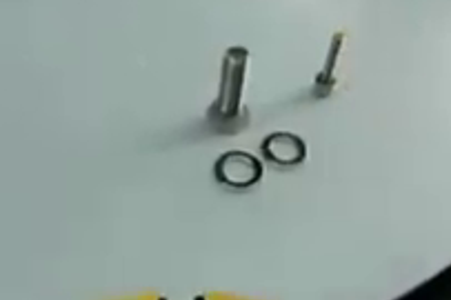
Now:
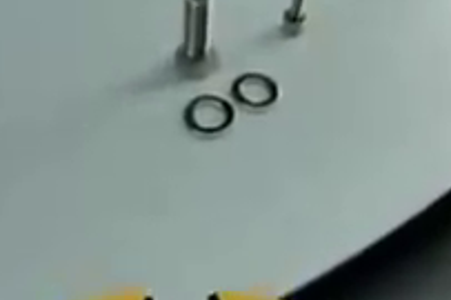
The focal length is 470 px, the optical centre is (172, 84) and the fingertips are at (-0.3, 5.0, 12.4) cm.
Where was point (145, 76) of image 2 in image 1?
[177, 127]
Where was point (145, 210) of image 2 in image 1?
[169, 256]
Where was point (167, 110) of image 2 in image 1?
[197, 161]
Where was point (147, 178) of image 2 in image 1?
[173, 226]
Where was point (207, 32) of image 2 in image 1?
[242, 89]
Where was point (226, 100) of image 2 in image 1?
[256, 156]
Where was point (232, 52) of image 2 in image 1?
[264, 110]
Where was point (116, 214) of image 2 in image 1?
[140, 258]
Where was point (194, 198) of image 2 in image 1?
[218, 249]
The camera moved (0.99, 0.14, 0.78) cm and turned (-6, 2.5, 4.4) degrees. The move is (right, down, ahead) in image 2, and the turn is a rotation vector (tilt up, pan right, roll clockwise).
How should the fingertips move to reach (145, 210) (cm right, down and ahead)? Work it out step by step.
In image 1: (169, 256)
Lens distortion: too large to triangulate
Depth by eye ≈ 28.2 cm
Right of the camera ≈ -1.7 cm
Down from the camera ≈ 7.7 cm
Offset = (right, down, depth) - fingertips = (-1.7, 7.7, 28.2) - (-0.3, 5.0, 12.4) = (-1.4, 2.7, 15.8) cm
Would the fingertips close on that exact spot? no
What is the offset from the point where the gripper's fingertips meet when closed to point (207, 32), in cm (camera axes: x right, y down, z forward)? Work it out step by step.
In image 1: (242, 89)
Lens distortion: small
With the camera's turn undone = (242, 89) rotated by (6, -2.5, -4.4) degrees = (220, 35)
Parallax in x = 220 - 207 = 13 px
Pixels from centre = 220 - 172 = 48 px
Depth = (focal length · move right - pixels from centre · move ahead) / parallax = (470 · 0.99 - 48 · 0.78) / 13 = (465.3 - 37.44) / 13 = 427.86 / 13 = 32.9 cm
Right of the camera = (x - centre x) · depth / focal length = (207 - 172) · 32.9 / 470 = 2.5 cm
Down from the camera = (y - centre y) · depth / focal length = (32 - 84) · 32.9 / 470 = -3.6 cm
Offset = (right, down, depth) - fingertips = (2.5, -3.6, 32.9) - (-0.3, 5.0, 12.4) = (2.8, -8.6, 20.5) cm
Would the fingertips close on that exact spot? no
